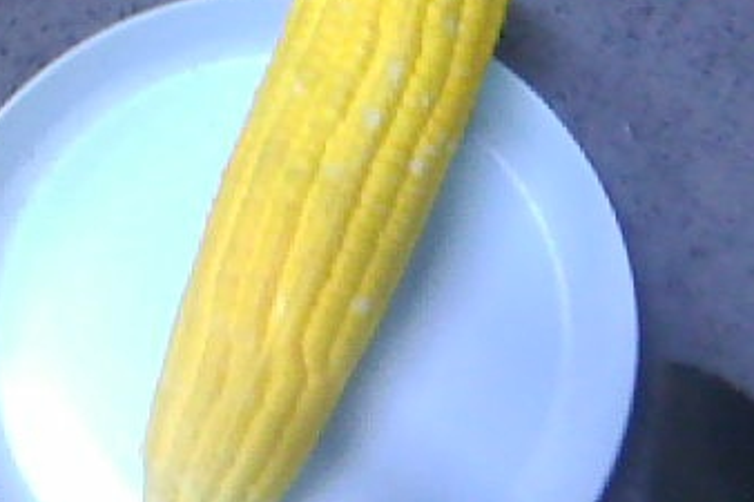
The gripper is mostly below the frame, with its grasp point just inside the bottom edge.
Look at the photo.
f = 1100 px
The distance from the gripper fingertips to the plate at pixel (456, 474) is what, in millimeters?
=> Approx. 175 millimeters.
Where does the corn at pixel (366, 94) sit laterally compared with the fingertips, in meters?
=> Right 0.015 meters.
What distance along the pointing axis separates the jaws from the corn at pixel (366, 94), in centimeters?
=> Approx. 14.4 centimeters.
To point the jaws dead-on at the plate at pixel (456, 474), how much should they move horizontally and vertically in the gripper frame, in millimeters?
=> Right 40 millimeters; down 96 millimeters.
